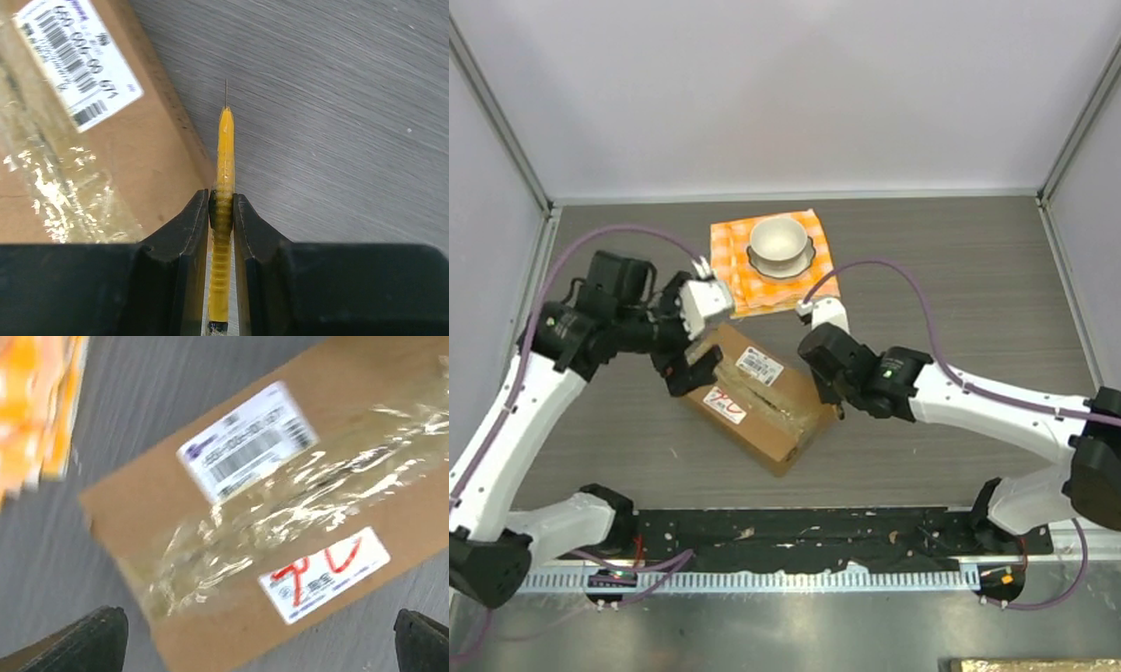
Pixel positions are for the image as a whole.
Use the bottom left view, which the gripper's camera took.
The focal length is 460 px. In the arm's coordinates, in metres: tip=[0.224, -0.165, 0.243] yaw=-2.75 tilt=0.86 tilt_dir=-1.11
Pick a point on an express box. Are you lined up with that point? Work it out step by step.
Express box: at (387, 404)
Spot straight below the gripper: (281, 584)
Gap right in the picture: about 0.064 m
Gap up in the picture: about 0.109 m
Picture right, in the arm's axes = (cos(yaw), sin(yaw)) = (cos(-2.75), sin(-2.75)) = (-0.924, -0.382)
Picture up, in the arm's axes = (-sin(yaw), cos(yaw)) = (0.382, -0.924)
Move = gap right * picture right + gap up * picture up = 0.064 * (-0.924, -0.382) + 0.109 * (0.382, -0.924) = (-0.017, -0.125) m
New position = tip + move = (0.224, -0.165) + (-0.017, -0.125) = (0.207, -0.290) m
Length of the move = sqrt((-0.017)^2 + (-0.125)^2) = 0.126 m
Lined up (within 0.02 m)? 0.126 >= 0.02, so no
